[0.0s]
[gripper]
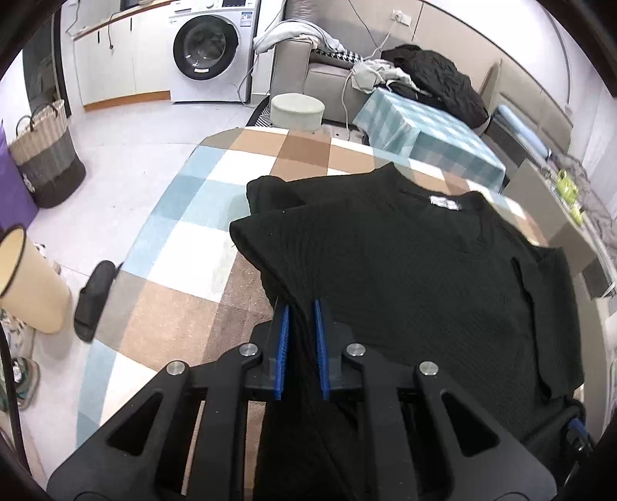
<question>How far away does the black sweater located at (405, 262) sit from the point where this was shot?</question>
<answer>Along the camera's viewing axis, the black sweater located at (405, 262) is 0.217 meters out.</answer>
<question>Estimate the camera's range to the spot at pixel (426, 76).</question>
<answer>The spot at pixel (426, 76) lies at roughly 1.141 meters from the camera.</answer>
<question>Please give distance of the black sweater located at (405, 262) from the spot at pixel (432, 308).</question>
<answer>The actual distance between the black sweater located at (405, 262) and the spot at pixel (432, 308) is close to 0.053 meters.</answer>
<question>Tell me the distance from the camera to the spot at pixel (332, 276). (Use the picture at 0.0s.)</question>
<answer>The distance between the lens and the spot at pixel (332, 276) is 0.185 meters.</answer>
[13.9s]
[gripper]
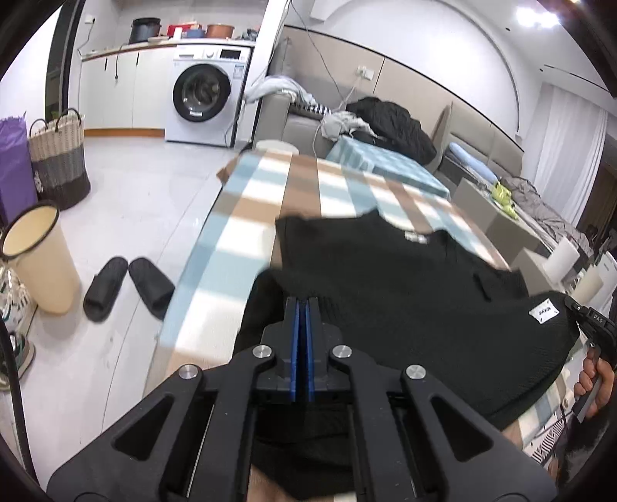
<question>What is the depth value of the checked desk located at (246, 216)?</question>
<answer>In camera coordinates, the checked desk located at (246, 216) has a depth of 0.358 meters.</answer>
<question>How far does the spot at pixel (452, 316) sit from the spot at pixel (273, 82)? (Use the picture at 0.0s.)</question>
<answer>The vector from the spot at pixel (273, 82) to the spot at pixel (452, 316) has a length of 1.612 meters.</answer>
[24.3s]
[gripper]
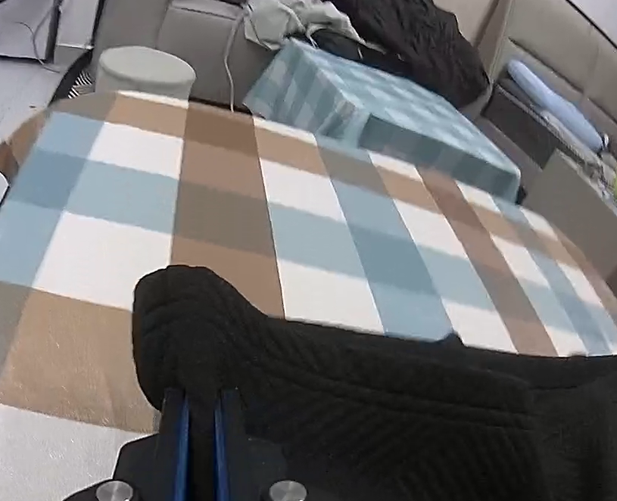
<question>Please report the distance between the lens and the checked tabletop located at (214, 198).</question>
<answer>Measured from the camera, the checked tabletop located at (214, 198) is 0.342 meters away.</answer>
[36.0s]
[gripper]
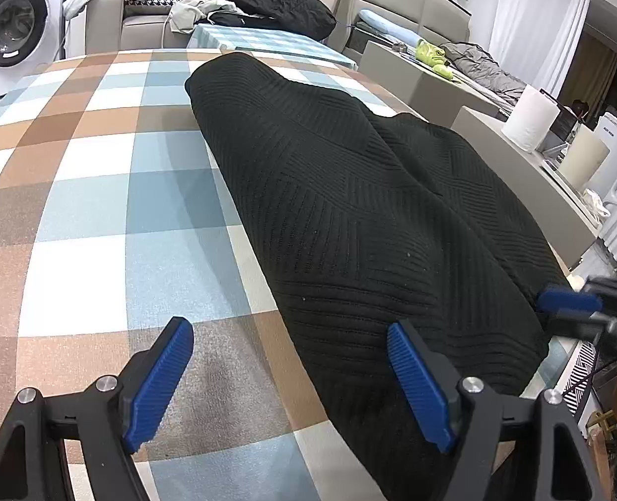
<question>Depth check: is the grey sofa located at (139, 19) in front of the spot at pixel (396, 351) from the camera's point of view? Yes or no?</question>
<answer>no</answer>
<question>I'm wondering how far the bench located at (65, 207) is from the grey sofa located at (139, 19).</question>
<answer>From the grey sofa located at (139, 19) to the bench located at (65, 207) it is 1.815 meters.</answer>
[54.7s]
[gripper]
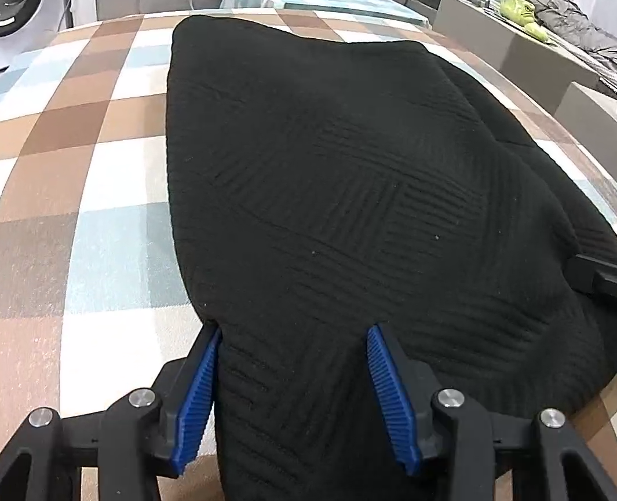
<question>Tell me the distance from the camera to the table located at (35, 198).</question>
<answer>From the viewpoint of this photo, the table located at (35, 198) is 0.181 meters away.</answer>
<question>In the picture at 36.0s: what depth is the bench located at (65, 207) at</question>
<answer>The bench located at (65, 207) has a depth from the camera of 0.174 meters.</answer>
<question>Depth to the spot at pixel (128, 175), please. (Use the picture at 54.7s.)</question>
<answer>The range from the camera to the spot at pixel (128, 175) is 0.207 meters.</answer>
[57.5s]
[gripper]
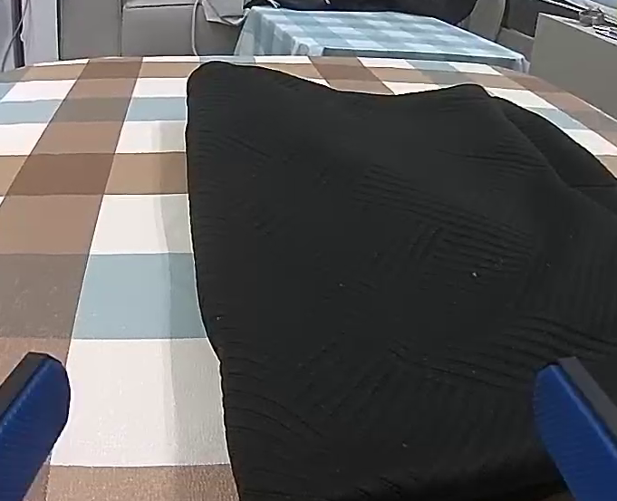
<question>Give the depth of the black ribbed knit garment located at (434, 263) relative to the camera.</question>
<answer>In this image, the depth of the black ribbed knit garment located at (434, 263) is roughly 0.280 meters.</answer>
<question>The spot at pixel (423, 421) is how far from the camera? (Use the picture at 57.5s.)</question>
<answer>The spot at pixel (423, 421) is at a depth of 0.194 meters.</answer>
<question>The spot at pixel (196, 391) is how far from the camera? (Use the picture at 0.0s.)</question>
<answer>The range from the camera to the spot at pixel (196, 391) is 0.063 meters.</answer>
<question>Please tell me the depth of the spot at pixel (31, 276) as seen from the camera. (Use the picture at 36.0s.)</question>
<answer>As far as I can tell, the spot at pixel (31, 276) is 0.133 meters from the camera.</answer>
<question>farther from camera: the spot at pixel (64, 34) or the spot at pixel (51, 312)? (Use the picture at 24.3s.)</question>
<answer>Between the spot at pixel (64, 34) and the spot at pixel (51, 312), the object deeper in the scene is the spot at pixel (64, 34).</answer>
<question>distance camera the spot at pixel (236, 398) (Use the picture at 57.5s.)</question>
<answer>The distance between the lens and the spot at pixel (236, 398) is 0.197 meters.</answer>
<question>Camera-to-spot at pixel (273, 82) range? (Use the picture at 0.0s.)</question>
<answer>The picture puts the spot at pixel (273, 82) at a depth of 1.288 meters.</answer>
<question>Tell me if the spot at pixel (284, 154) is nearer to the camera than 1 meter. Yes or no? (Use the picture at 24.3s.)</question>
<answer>yes</answer>
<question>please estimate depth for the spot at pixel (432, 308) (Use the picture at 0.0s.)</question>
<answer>The spot at pixel (432, 308) is at a depth of 0.191 meters.</answer>
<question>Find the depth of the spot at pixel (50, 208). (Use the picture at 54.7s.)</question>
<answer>In camera coordinates, the spot at pixel (50, 208) has a depth of 0.179 meters.</answer>
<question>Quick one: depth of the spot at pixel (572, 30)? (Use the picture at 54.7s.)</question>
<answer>In camera coordinates, the spot at pixel (572, 30) has a depth of 1.792 meters.</answer>
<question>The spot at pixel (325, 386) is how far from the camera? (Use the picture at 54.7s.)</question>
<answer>The distance from the camera to the spot at pixel (325, 386) is 0.120 meters.</answer>
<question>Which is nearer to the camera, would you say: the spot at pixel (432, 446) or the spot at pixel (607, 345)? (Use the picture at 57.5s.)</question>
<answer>When the spot at pixel (432, 446) and the spot at pixel (607, 345) are compared by distance to the camera, the closer is the spot at pixel (432, 446).</answer>
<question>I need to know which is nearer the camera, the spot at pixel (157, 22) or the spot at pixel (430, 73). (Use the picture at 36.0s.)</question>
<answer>Of the spot at pixel (157, 22) and the spot at pixel (430, 73), the camera is closer to the spot at pixel (430, 73).</answer>
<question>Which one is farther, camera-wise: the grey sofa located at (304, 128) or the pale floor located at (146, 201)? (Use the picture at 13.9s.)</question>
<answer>Of the two, the grey sofa located at (304, 128) and the pale floor located at (146, 201), the farther is the grey sofa.</answer>
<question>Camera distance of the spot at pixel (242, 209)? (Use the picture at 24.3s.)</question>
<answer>The depth of the spot at pixel (242, 209) is 0.348 meters.</answer>
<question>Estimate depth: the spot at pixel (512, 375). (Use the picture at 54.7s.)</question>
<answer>The spot at pixel (512, 375) is at a depth of 0.130 meters.</answer>
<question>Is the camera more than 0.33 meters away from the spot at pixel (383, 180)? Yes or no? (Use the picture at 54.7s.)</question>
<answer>no</answer>
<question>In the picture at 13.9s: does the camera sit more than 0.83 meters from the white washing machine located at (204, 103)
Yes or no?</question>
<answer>yes</answer>
